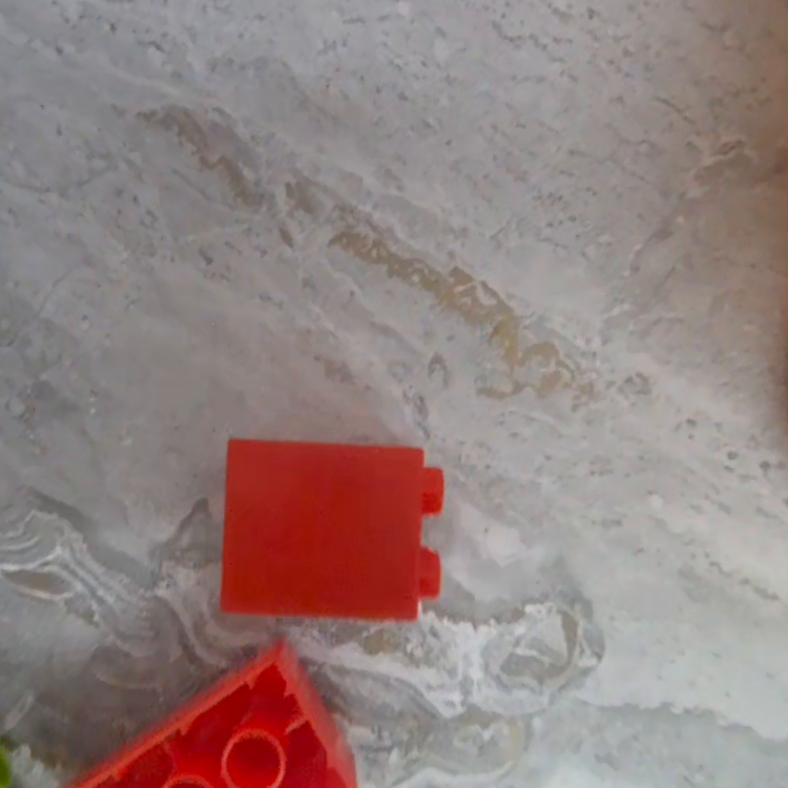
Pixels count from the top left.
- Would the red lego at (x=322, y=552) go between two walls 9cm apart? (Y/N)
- Y
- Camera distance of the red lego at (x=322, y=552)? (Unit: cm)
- about 13.7cm
